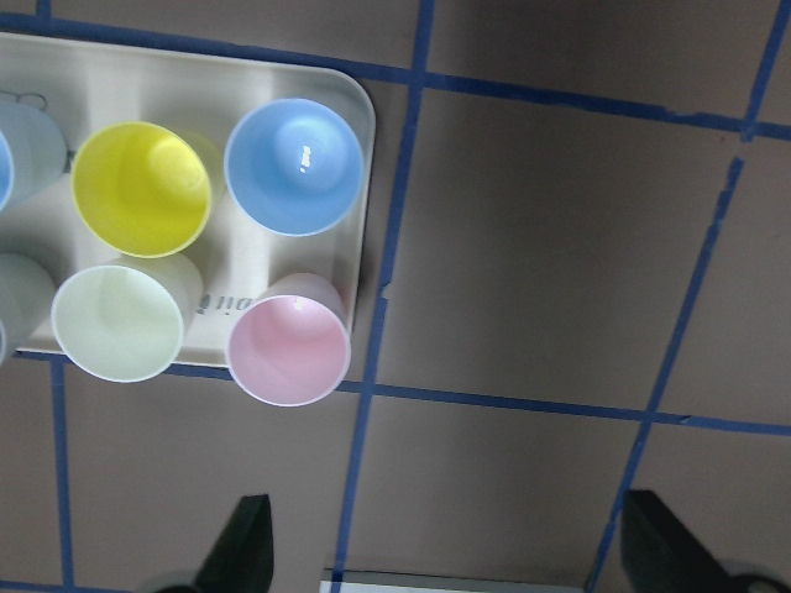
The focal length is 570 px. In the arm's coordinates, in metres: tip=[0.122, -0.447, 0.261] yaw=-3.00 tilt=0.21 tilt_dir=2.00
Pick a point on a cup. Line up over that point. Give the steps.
Cup: at (289, 349)
Going straight down, the gripper lands at: (394, 261)
Error right in the image ≈ -0.078 m
Error up in the image ≈ -0.054 m
Image right, in the arm's axes = (cos(yaw), sin(yaw)) = (cos(-3.00), sin(-3.00)) = (-0.990, -0.141)
Image up, in the arm's axes = (-sin(yaw), cos(yaw)) = (0.141, -0.990)
Move = error right × image right + error up × image up = -0.078 × (-0.990, -0.141) + (-0.054) × (0.141, -0.990) = (0.070, 0.064) m
Goal = tip + move = (0.122, -0.447) + (0.070, 0.064) = (0.192, -0.383) m
Length of the move = √(0.070² + 0.064²) = 0.095 m
Lined up before moving (within 0.02 m)? 0.095 ≥ 0.02, so no
